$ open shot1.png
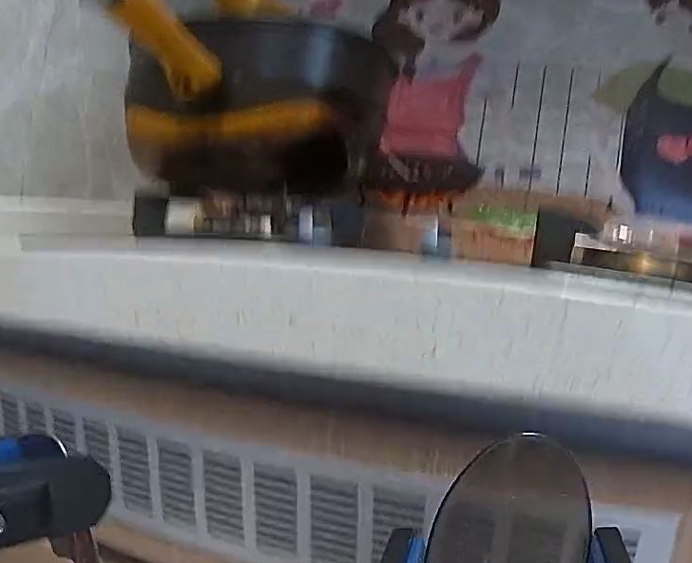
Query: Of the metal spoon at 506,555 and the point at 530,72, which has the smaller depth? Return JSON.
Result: {"answer": "metal spoon at 506,555"}
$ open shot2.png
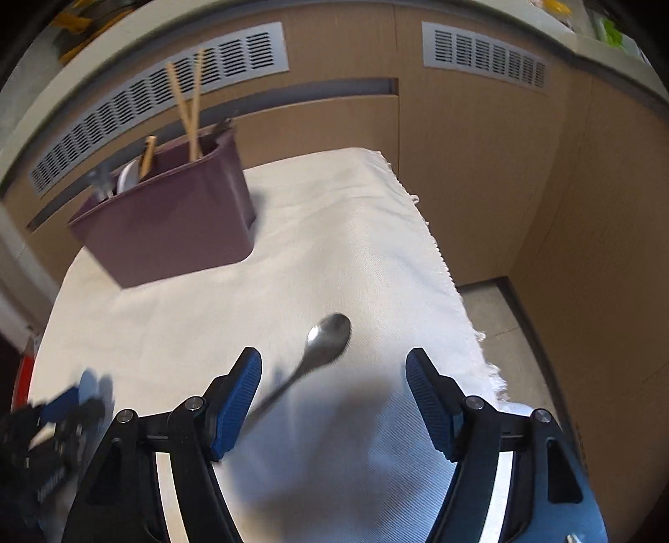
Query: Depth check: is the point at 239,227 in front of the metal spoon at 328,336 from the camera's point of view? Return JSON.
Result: {"answer": false}
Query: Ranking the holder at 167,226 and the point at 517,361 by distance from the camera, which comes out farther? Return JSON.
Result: {"answer": "point at 517,361"}
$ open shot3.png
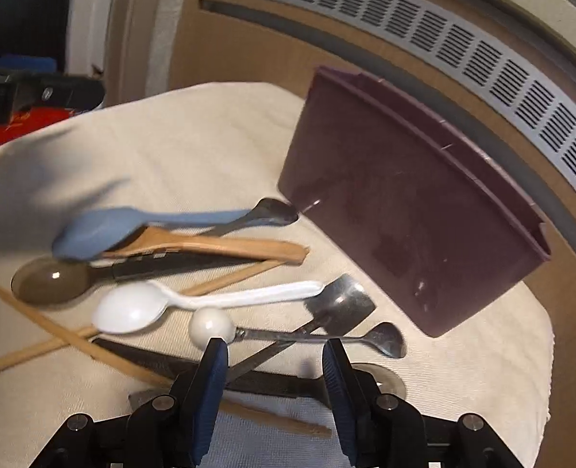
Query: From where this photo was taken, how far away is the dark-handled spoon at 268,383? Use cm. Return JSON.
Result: {"answer_cm": 13.1}
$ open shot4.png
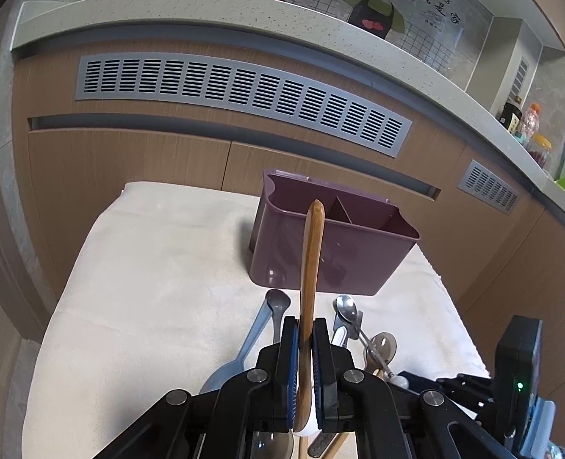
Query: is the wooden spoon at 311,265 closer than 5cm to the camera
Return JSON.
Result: {"answer": false}
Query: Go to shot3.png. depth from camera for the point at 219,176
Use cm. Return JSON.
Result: {"answer_cm": 23.0}
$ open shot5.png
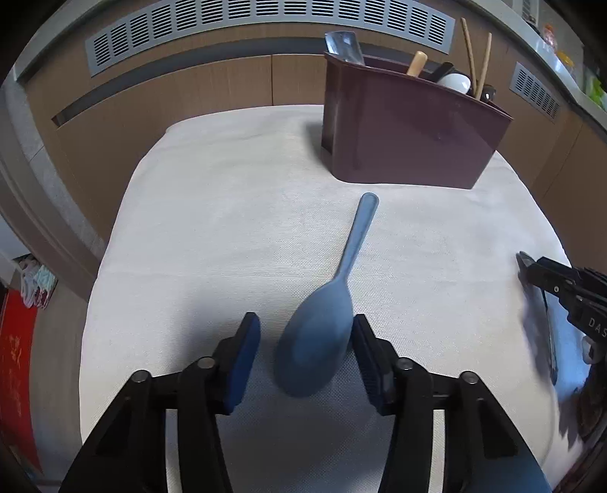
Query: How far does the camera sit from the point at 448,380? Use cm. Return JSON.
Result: {"answer_cm": 6.8}
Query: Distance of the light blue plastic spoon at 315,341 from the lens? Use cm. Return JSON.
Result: {"answer_cm": 10.7}
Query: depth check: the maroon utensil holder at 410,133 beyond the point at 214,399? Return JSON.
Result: {"answer": true}
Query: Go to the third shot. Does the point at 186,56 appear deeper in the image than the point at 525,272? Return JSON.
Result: {"answer": true}
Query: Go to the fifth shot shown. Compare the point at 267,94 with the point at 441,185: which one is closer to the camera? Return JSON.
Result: {"answer": "point at 441,185"}
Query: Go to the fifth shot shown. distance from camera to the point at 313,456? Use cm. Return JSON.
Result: {"answer_cm": 8.5}
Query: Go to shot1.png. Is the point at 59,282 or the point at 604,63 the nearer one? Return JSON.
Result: {"answer": "point at 59,282"}
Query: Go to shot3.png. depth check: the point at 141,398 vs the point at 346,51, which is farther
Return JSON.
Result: {"answer": "point at 346,51"}
